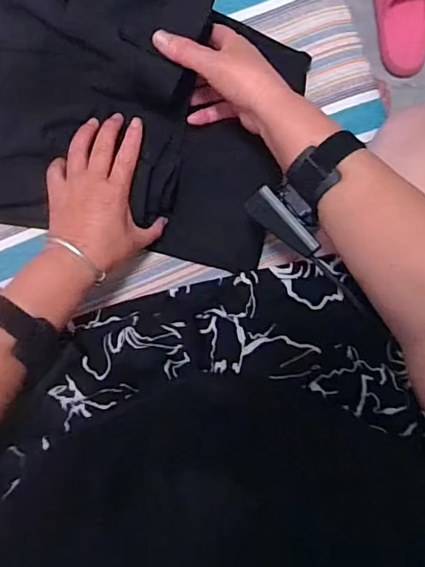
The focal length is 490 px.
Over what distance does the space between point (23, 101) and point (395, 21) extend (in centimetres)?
81.2

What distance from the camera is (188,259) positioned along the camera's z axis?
520mm

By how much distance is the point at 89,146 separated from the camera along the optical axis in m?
0.457

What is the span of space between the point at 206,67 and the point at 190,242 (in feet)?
0.616

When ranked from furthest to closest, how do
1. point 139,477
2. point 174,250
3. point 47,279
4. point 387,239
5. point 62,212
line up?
point 174,250
point 62,212
point 47,279
point 139,477
point 387,239

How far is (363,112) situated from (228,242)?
0.202 metres

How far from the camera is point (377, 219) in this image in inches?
13.02

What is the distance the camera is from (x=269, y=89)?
1.209ft

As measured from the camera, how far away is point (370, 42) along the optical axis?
3.197ft

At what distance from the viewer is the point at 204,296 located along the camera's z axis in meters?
0.478

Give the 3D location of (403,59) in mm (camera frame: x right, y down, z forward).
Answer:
(389, -456, 929)

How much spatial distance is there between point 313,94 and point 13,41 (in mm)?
296

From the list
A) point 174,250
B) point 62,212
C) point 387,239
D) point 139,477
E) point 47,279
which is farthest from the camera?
point 174,250

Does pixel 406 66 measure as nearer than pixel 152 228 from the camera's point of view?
No

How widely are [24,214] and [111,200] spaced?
117mm

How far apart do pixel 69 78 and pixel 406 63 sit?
763mm

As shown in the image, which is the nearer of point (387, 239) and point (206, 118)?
point (387, 239)

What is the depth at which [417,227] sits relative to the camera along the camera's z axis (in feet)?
1.071

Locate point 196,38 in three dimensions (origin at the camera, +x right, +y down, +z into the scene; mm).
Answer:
(-14, -222, 412)

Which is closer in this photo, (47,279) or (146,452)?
(146,452)

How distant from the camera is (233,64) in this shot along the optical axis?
1.238 feet

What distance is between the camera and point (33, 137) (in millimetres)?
452

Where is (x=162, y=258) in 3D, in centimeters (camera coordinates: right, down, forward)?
(-5.3, -3.0, 52.6)
